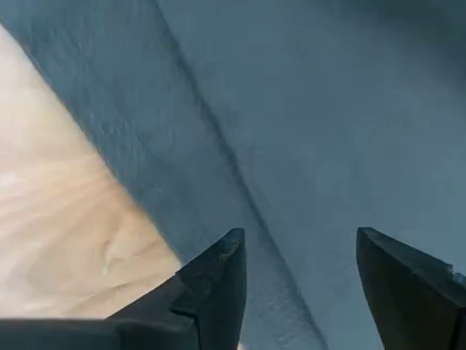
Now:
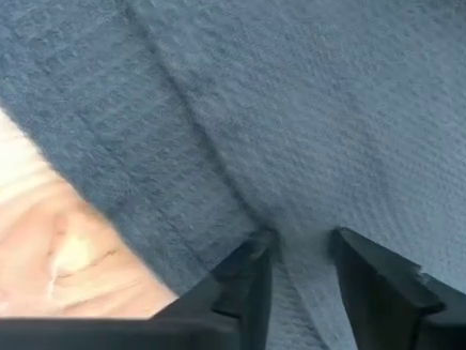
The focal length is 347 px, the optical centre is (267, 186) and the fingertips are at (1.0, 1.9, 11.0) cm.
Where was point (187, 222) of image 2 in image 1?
[212, 222]
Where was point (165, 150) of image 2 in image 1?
[201, 166]
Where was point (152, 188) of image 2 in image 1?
[190, 198]
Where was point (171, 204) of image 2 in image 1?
[202, 210]
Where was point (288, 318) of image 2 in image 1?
[285, 306]
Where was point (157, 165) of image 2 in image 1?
[195, 178]
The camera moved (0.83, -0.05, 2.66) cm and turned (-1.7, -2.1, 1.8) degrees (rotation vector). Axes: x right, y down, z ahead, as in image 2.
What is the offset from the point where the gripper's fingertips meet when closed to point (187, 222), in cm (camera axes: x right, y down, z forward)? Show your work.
Same point in image 1: (212, 222)
Lens distortion: small
Without the rotation = (212, 222) rotated by (1.7, 2.1, -1.8) degrees = (226, 213)
Shift in x = 226 - 187 = 39 px
Pixels from centre = 226 - 267 = -41 px
Depth = (focal length × move right - pixels from centre × move ahead) / shift = (347 × 0.83 - (-41) × 2.66) / 39 = (288.01 - (-109.06)) / 39 = 397.07 / 39 = 10.2 cm
Right of the camera = (x - centre x) × depth / focal length = (187 - 267) × 10.2 / 347 = -2.4 cm
Down from the camera = (y - centre y) × depth / focal length = (222 - 186) × 10.2 / 347 = 1.1 cm
Offset = (right, down, depth) - fingertips = (-2.4, 1.1, 10.2) - (1.0, 1.9, 11.0) = (-3.4, -0.8, -0.8) cm
Between the fingers? maybe
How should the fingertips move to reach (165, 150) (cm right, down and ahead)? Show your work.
Same point in image 1: (201, 166)
Lens distortion: small
Without the rotation = (201, 166) rotated by (1.7, 2.1, -1.8) degrees = (213, 158)
Shift in x = 213 - 165 = 48 px
Pixels from centre = 213 - 267 = -54 px
Depth = (focal length × move right - pixels from centre × move ahead) / shift = (347 × 0.83 - (-54) × 2.66) / 48 = (288.01 - (-143.64)) / 48 = 431.65 / 48 = 9.0 cm
Right of the camera = (x - centre x) × depth / focal length = (165 - 267) × 9.0 / 347 = -2.6 cm
Down from the camera = (y - centre y) × depth / focal length = (150 - 186) × 9.0 / 347 = -0.9 cm
Offset = (right, down, depth) - fingertips = (-2.6, -0.9, 9.0) - (1.0, 1.9, 11.0) = (-3.6, -2.8, -2.0) cm
Between the fingers? no
